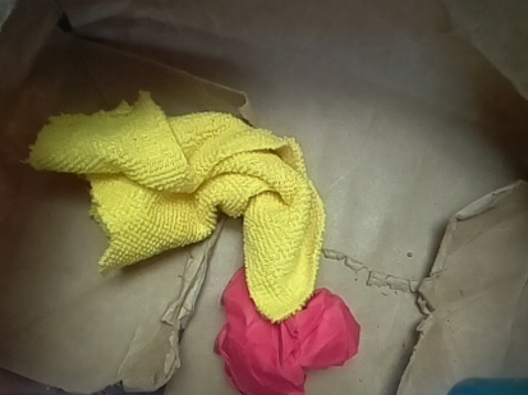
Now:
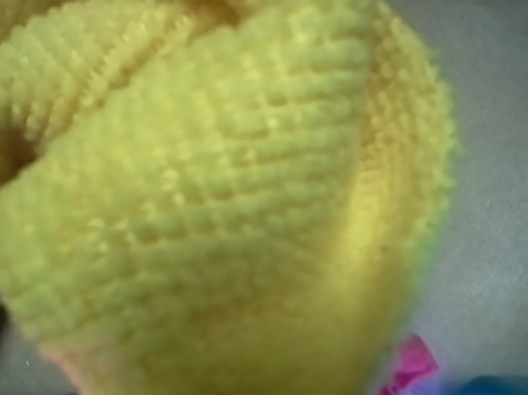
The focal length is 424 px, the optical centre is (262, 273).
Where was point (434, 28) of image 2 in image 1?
[336, 136]
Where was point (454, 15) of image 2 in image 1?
[343, 130]
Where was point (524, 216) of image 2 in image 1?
[376, 197]
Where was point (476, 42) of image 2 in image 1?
[351, 139]
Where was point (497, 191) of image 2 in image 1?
[366, 190]
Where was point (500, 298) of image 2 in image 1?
[372, 226]
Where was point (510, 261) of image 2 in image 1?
[373, 213]
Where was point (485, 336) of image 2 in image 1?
[369, 239]
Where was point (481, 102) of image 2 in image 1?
[356, 160]
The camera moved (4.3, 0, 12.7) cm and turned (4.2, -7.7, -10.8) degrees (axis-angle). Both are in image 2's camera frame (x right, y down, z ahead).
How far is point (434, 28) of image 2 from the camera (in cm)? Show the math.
Same point in image 1: (336, 136)
Lens distortion: too large to triangulate
Depth ≈ 6.8 cm
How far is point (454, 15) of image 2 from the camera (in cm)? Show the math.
Same point in image 1: (343, 130)
Lens distortion: too large to triangulate
Depth ≈ 6.7 cm
